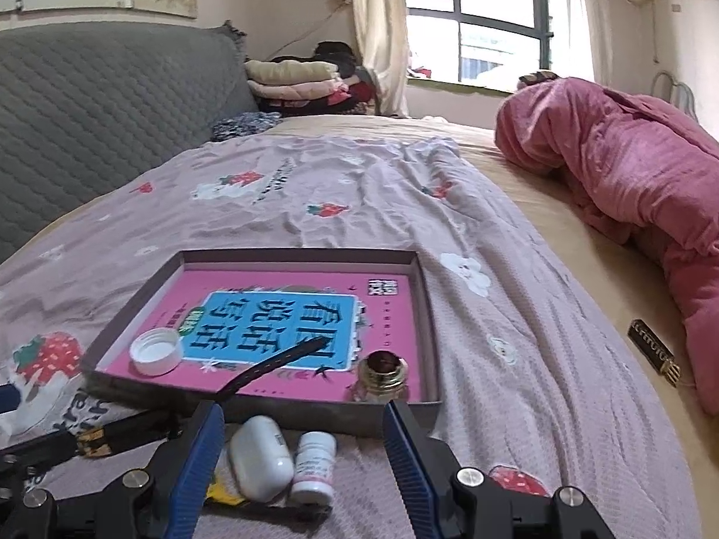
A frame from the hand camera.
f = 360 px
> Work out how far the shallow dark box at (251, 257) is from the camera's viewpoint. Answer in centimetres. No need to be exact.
44cm
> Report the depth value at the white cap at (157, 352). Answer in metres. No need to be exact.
0.31m
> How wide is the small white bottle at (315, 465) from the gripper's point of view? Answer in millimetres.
25mm
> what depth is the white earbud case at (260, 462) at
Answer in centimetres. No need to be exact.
22cm
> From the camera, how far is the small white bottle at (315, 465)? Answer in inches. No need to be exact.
8in
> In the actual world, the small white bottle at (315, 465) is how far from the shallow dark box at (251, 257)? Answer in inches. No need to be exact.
11in
